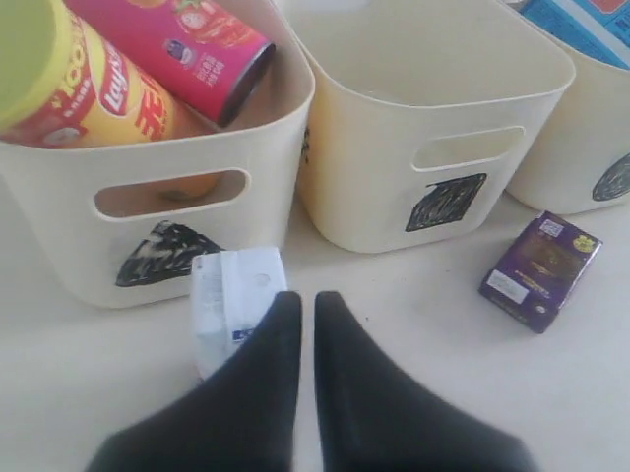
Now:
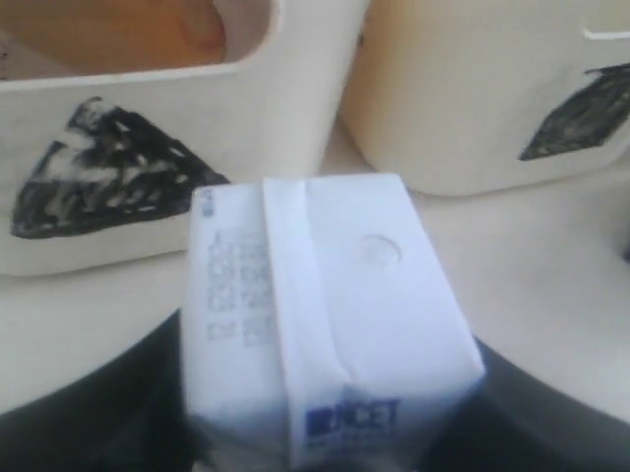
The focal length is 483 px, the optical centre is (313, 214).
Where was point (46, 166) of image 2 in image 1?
[138, 251]
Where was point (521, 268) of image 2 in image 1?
[407, 297]
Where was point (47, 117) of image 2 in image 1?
[142, 230]
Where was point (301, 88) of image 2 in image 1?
[265, 206]
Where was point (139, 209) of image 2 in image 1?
[181, 269]
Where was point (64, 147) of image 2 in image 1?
[148, 241]
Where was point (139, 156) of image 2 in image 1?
[183, 243]
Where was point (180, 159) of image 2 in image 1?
[203, 243]
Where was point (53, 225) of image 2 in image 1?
[137, 279]
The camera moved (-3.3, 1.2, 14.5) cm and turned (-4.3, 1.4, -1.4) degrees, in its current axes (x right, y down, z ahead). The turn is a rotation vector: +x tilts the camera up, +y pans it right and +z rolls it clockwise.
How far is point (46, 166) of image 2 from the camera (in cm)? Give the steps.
Same point in image 1: (138, 251)
Lens distortion: small
With the camera's turn undone = (138, 251) rotated by (4.3, -1.4, 1.4) degrees = (125, 210)
Shift in x = 125 - 46 = 79 px
Pixels from centre = 125 - 313 = -188 px
Depth = (focal length · move right - pixels from centre · move ahead) / shift = (483 · (-3.3) - (-188) · 14.5) / 79 = (-1593.9 - (-2726)) / 79 = 1132.1 / 79 = 14.3 cm
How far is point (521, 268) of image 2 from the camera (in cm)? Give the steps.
Same point in image 1: (407, 297)
Lens distortion: small
With the camera's turn undone = (407, 297) rotated by (4.3, -1.4, 1.4) degrees = (392, 262)
Shift in x = 392 - 521 = -129 px
Pixels from centre = 392 - 313 = 79 px
Depth = (focal length · move right - pixels from centre · move ahead) / shift = (483 · (-3.3) - 79 · 14.5) / (-129) = (-1593.9 - 1145.5) / (-129) = -2739.4 / (-129) = 21.2 cm
